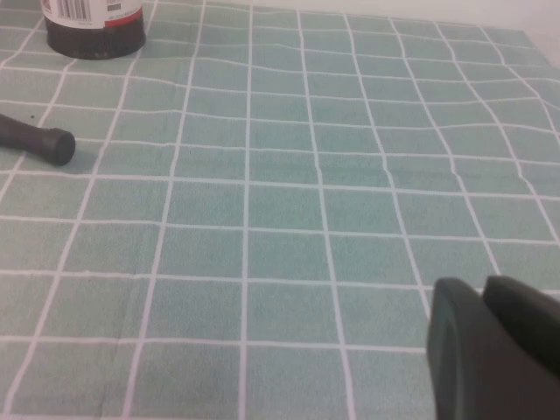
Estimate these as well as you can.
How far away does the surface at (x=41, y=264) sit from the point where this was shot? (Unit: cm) Depth: 28.5 cm.
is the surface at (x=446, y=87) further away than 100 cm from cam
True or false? False
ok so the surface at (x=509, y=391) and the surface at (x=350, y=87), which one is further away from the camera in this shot It's the surface at (x=350, y=87).
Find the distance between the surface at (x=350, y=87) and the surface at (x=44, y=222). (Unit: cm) ~30.5 cm
